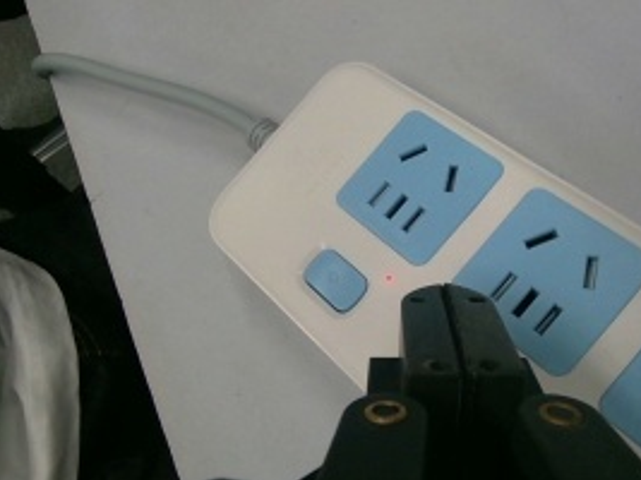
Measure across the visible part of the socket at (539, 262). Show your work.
True span ~ 3.4 cm
Endpoints: (497, 227), (611, 323)
Span in the image = sqrt((611 - 497)**2 + (323 - 227)**2) = 149 px
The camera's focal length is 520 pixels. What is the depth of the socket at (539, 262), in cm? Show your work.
Distance from the camera = focal length * true span / span in the image = 520 * 3.4 / 149 = 11.9 cm
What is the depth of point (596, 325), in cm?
11.3
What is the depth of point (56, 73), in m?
0.25
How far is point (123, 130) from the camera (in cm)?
22.4
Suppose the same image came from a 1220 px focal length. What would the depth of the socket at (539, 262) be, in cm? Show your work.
Distance from the camera = focal length * true span / span in the image = 1220 * 3.4 / 149 = 27.8 cm
